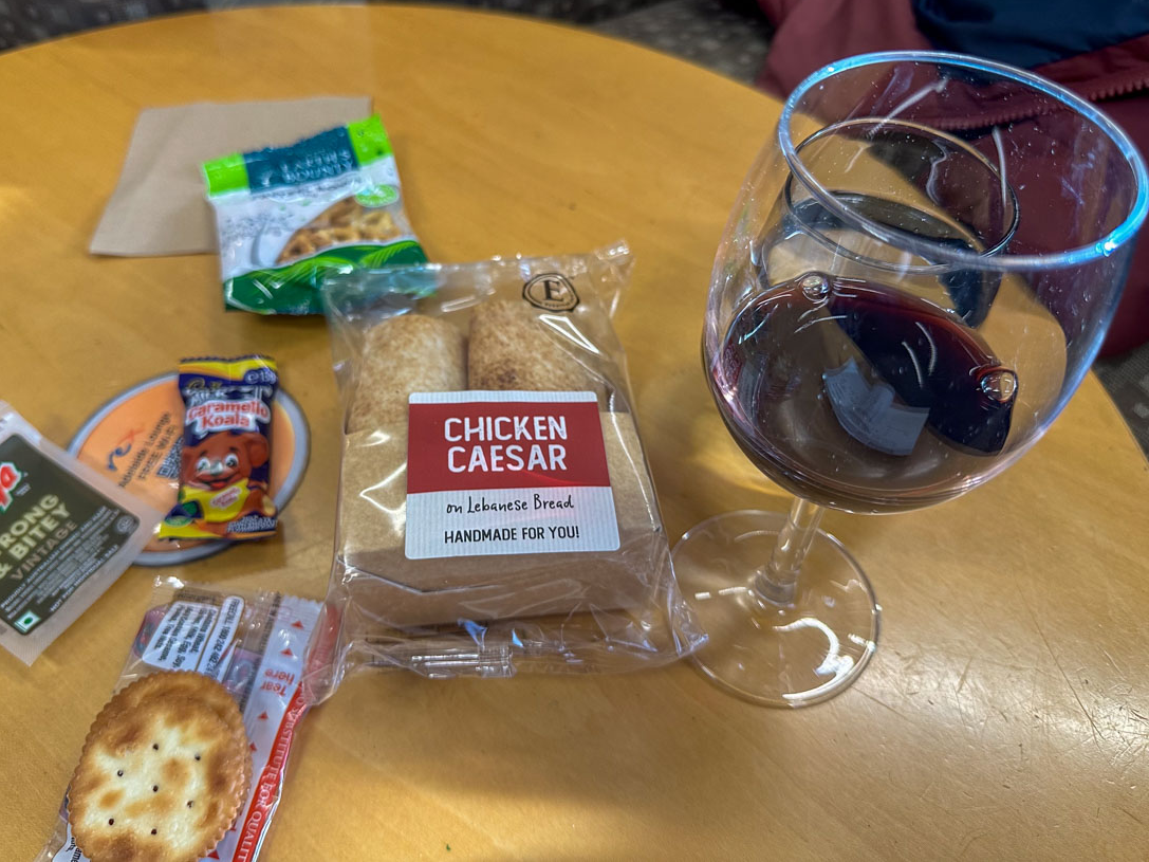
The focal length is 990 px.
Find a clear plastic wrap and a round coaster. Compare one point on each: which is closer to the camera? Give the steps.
Clear plastic wrap: at (494, 476), depth ≈ 31.7 cm
Round coaster: at (154, 455), depth ≈ 36.6 cm
Comparison: 31.7 < 36.6
Closer to the camera: clear plastic wrap
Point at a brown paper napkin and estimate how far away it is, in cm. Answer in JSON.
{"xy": [180, 157], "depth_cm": 47.7}
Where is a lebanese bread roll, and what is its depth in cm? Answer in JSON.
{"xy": [520, 352], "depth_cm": 35.8}
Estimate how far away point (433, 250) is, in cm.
43.7
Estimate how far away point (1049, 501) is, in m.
0.356
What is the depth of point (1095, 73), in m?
0.611
